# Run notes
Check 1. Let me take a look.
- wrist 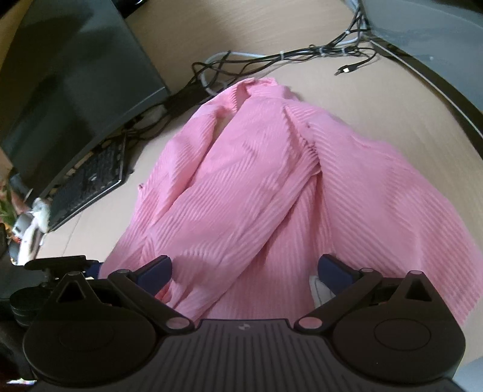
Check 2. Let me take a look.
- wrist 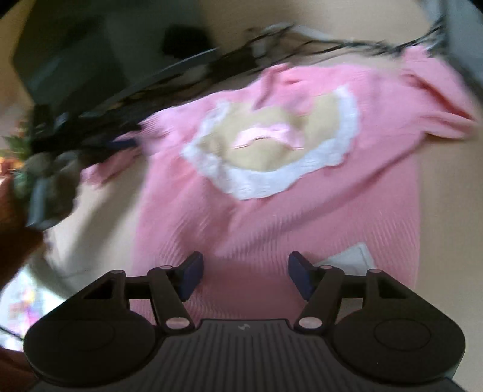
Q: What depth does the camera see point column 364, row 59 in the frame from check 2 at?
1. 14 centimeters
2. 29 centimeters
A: 2
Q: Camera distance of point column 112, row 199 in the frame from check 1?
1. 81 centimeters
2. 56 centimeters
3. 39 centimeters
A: 3
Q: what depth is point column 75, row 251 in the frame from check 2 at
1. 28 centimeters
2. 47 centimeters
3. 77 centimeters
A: 1
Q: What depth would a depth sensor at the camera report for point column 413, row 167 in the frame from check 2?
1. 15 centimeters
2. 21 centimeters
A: 1
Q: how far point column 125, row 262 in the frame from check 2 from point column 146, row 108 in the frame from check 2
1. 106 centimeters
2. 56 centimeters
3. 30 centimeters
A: 3
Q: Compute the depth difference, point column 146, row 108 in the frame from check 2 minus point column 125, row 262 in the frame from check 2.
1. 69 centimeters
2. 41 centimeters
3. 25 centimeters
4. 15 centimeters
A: 4
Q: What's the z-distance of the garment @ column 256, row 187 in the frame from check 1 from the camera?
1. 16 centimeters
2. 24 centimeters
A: 1
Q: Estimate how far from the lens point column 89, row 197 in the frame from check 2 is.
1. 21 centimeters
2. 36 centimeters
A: 2
